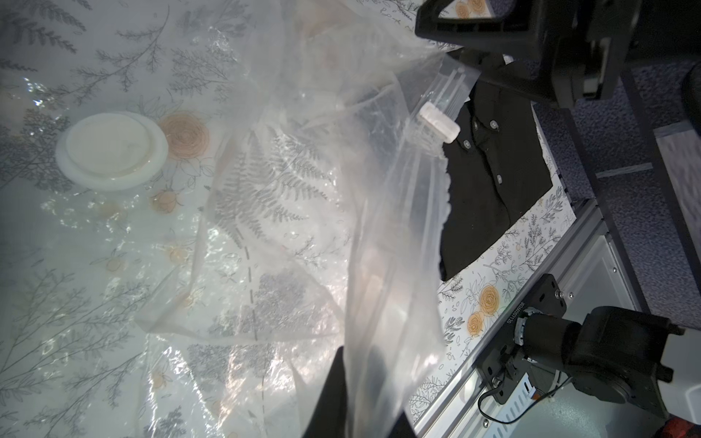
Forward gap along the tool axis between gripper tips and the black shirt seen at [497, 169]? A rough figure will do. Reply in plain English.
Along where the gripper points, the separation between its tips and the black shirt seen at [497, 169] is 28 centimetres.
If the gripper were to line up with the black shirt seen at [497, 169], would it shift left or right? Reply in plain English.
Relative to my fingers, the black shirt seen at [497, 169] is on my right.
